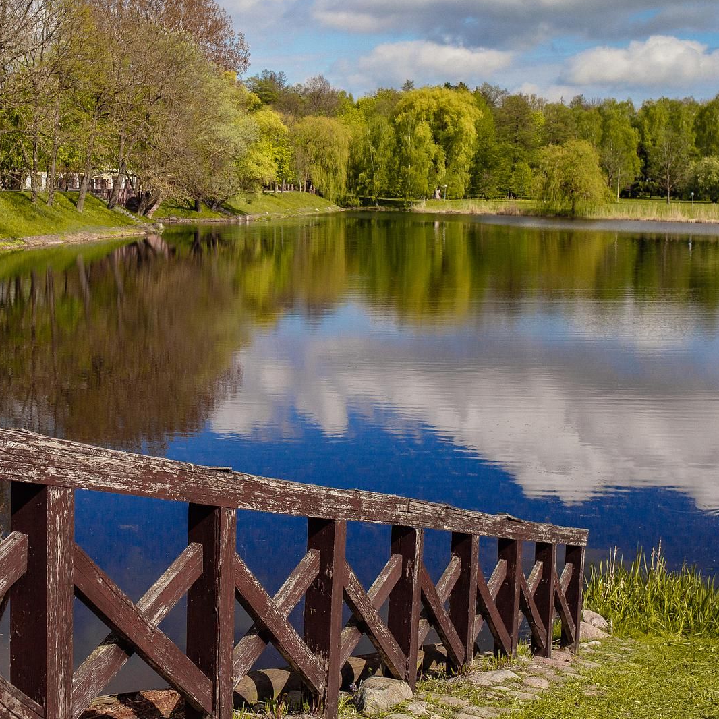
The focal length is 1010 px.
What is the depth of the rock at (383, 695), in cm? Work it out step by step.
Opposite edges: (356, 707), (406, 682)
Real size ~ 30.0 cm
Size in the image = sqrt((406 - 356)**2 + (707 - 682)**2) = 56 px
Distance from the camera = focal length * real size / size in the image = 1010 * 30.0 / 56 = 541.1 cm
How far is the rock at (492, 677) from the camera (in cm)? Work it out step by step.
Opposite edges: (467, 680), (517, 675)
Real size ~ 32.4 cm
Size in the image = sqrt((517 - 467)**2 + (680 - 675)**2) = 50 px
Distance from the camera = focal length * real size / size in the image = 1010 * 32.4 / 50 = 654.5 cm
